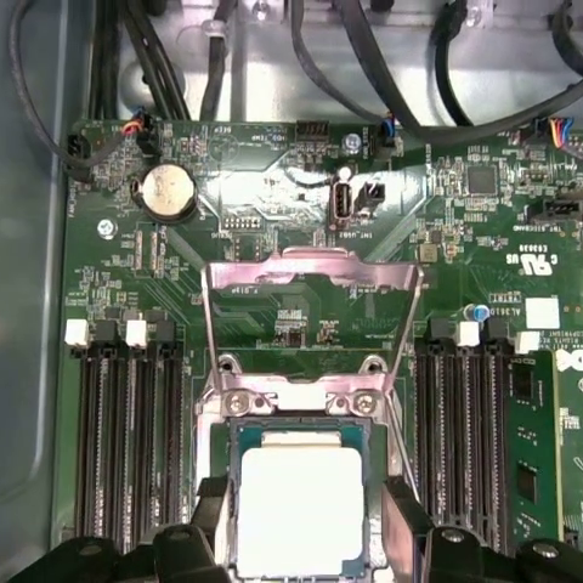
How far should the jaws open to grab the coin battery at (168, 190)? 2.3 centimetres
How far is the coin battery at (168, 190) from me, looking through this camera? 18.1 centimetres
